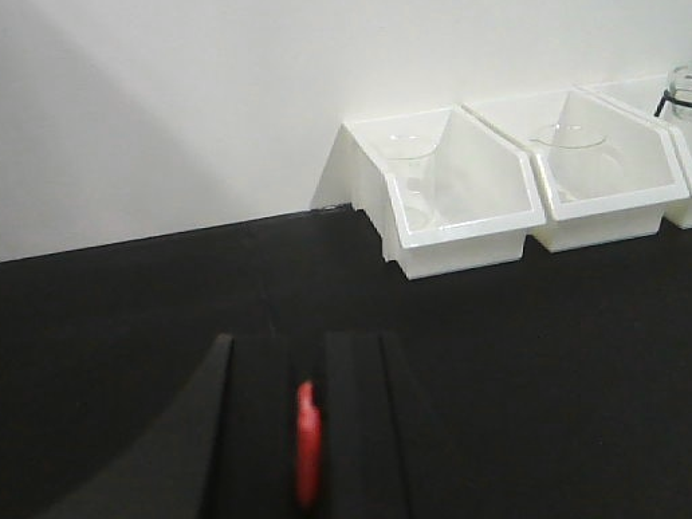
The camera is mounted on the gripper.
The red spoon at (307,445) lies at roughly 0.089 meters from the camera.
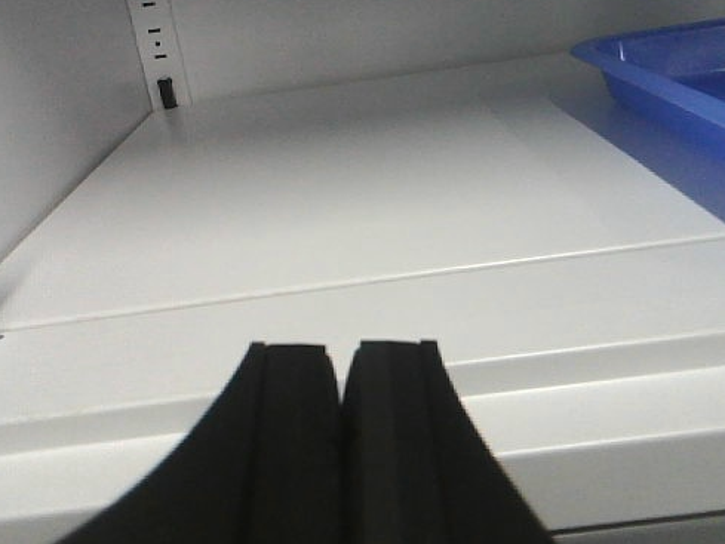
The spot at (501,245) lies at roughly 0.262 meters from the camera.
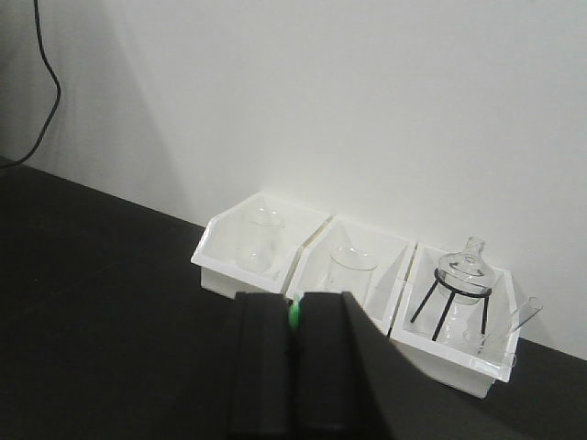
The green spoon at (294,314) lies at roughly 0.112 meters from the camera.
